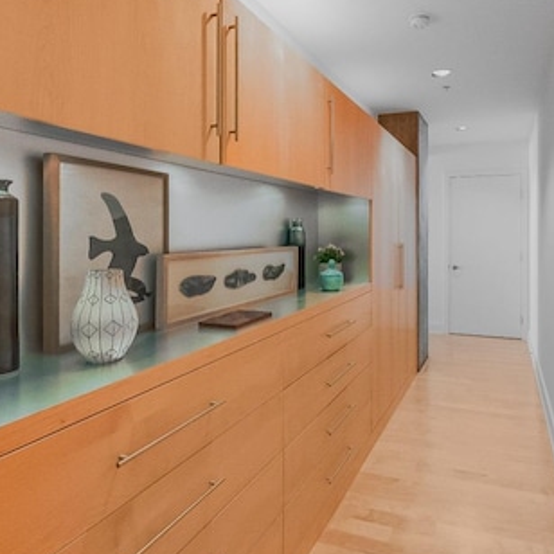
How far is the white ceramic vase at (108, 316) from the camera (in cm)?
110.4
